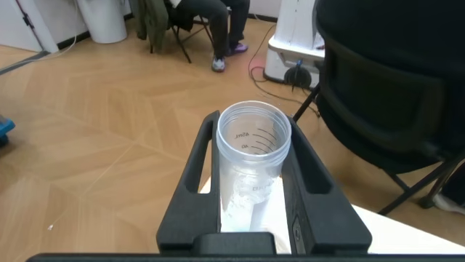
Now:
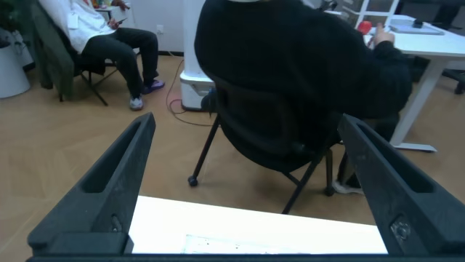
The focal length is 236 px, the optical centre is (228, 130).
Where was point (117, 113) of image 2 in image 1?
[199, 71]
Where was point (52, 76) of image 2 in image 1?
[148, 27]
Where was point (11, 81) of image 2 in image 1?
[114, 29]
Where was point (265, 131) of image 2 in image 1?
[383, 121]
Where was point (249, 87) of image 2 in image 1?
[394, 65]
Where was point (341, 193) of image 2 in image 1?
[442, 209]
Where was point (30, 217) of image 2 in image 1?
[122, 154]
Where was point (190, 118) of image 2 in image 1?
[271, 89]
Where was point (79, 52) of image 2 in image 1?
[174, 5]
